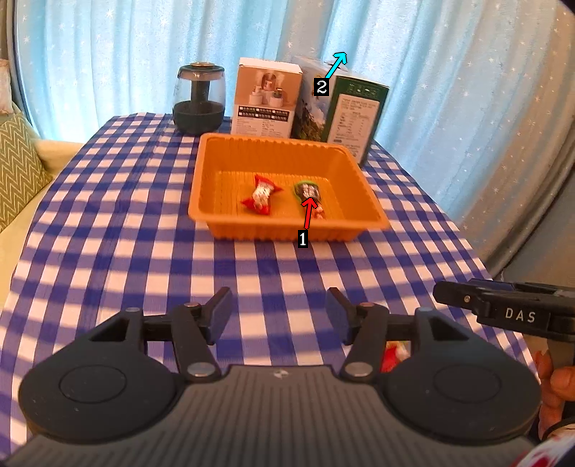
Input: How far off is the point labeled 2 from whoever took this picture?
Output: About 702 mm
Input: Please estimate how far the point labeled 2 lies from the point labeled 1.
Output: About 590 mm
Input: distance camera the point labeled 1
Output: About 429 mm
